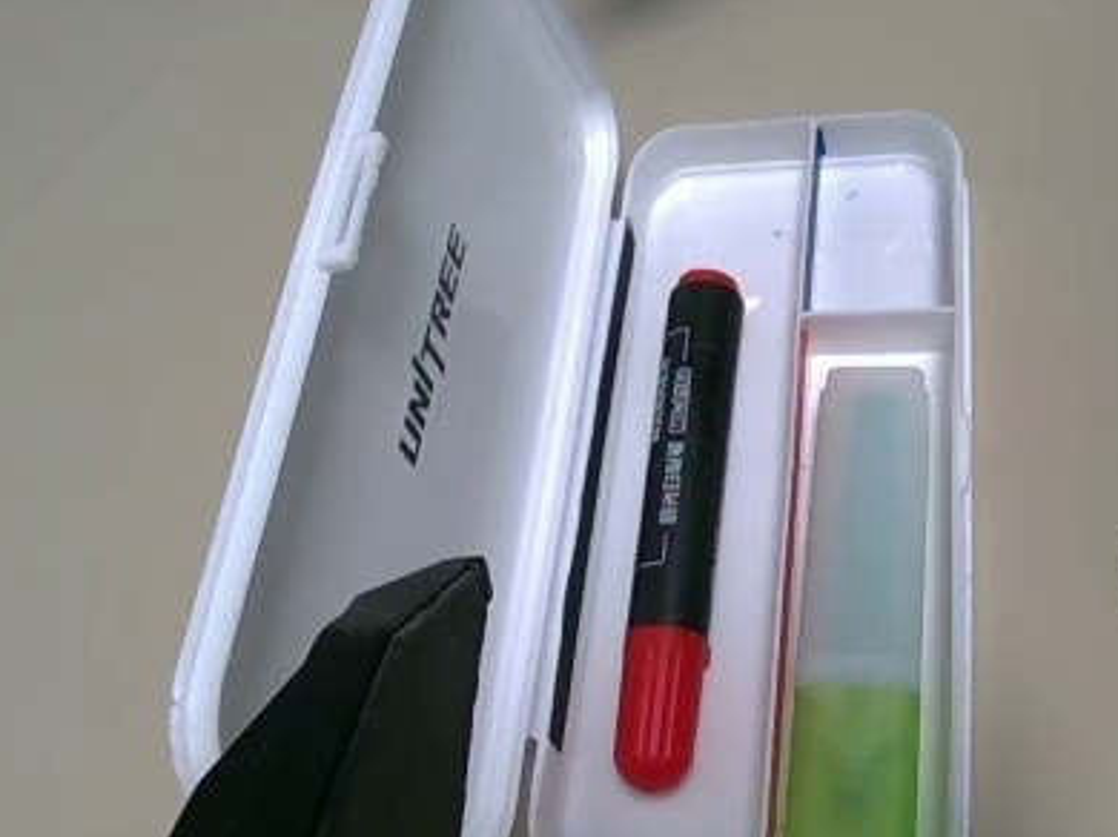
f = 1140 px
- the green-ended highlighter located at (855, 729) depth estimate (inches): 9.1
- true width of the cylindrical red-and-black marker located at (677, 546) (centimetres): 1.7
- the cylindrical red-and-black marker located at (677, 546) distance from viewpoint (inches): 9.7
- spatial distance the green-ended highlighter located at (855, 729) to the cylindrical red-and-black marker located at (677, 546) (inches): 2.1
